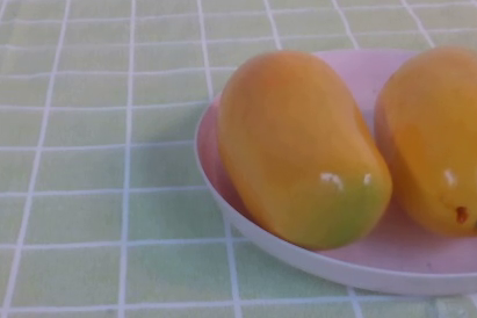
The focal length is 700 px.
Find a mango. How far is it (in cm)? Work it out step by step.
Position in the image: (304, 166)
Endpoints: (233, 184), (363, 119)
Span in pixels = √((363 - 233)² + (184 - 119)²) = 145 px
Real span ≈ 6.0 cm
Distance from the camera = focal length · real span / span in pixels = 700 · 6.0 / 145 = 29.0 cm
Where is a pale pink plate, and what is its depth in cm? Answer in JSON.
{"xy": [400, 259], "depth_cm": 30.2}
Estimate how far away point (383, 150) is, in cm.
31.1
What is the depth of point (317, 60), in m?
0.315
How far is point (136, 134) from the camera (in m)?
0.388
